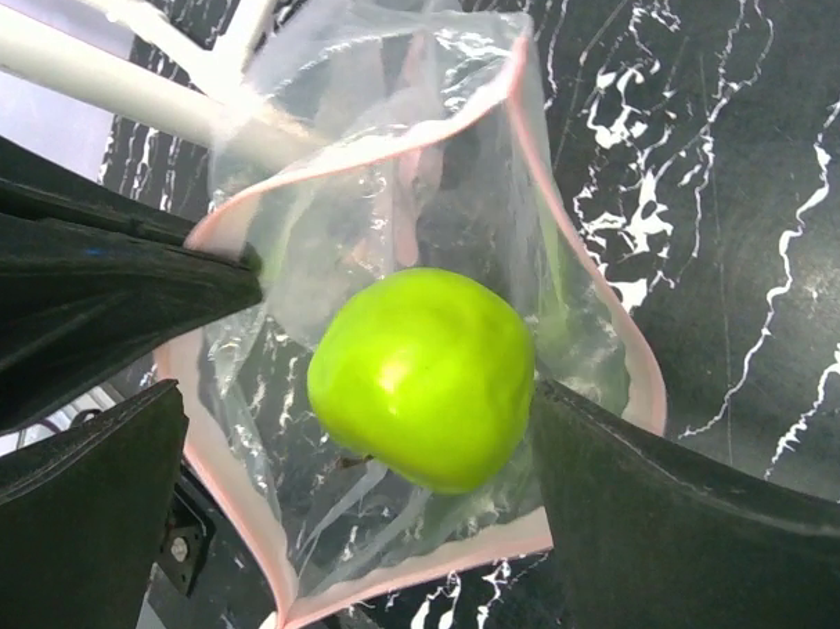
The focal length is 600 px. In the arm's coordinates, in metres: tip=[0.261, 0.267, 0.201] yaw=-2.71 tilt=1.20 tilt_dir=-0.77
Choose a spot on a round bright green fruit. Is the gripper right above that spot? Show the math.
Round bright green fruit: at (421, 367)
Going straight down, the gripper lands at: (442, 395)
Offset right in the image ≈ -0.004 m
Offset up in the image ≈ 0.008 m
Image right, in the arm's axes = (cos(yaw), sin(yaw)) = (cos(-2.71), sin(-2.71)) = (-0.908, -0.418)
Image up, in the arm's axes = (-sin(yaw), cos(yaw)) = (0.418, -0.908)
Move = offset right × image right + offset up × image up = -0.004 × (-0.908, -0.418) + 0.008 × (0.418, -0.908) = (0.007, -0.006) m
New position = tip + move = (0.261, 0.267) + (0.007, -0.006) = (0.268, 0.261) m
Distance to move = √(0.007² + (-0.006)²) = 0.009 m
Lined up (within 0.02 m)? 0.009 < 0.02, so yes
